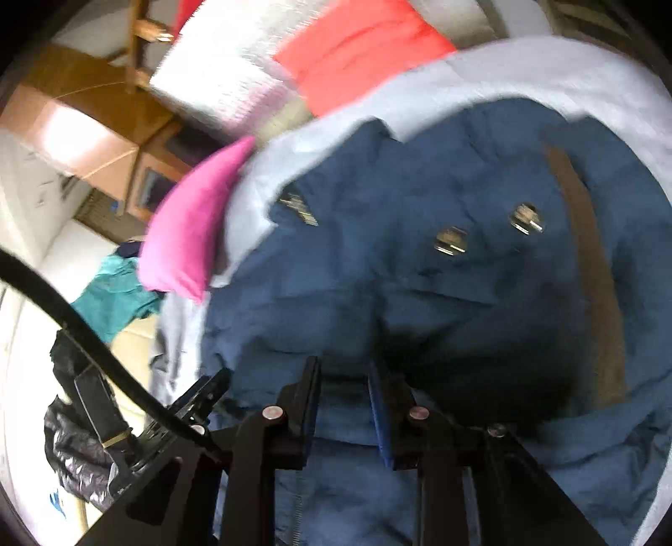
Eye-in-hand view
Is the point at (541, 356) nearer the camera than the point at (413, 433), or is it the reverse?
The point at (413, 433), it seems.
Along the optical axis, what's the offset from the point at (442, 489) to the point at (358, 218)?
By about 0.150 m.
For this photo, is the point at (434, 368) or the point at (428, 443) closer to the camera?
That's the point at (428, 443).
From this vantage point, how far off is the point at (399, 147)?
It's roughly 0.190 m from the lens.
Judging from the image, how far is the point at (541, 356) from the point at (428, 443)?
They're about 0.080 m apart.
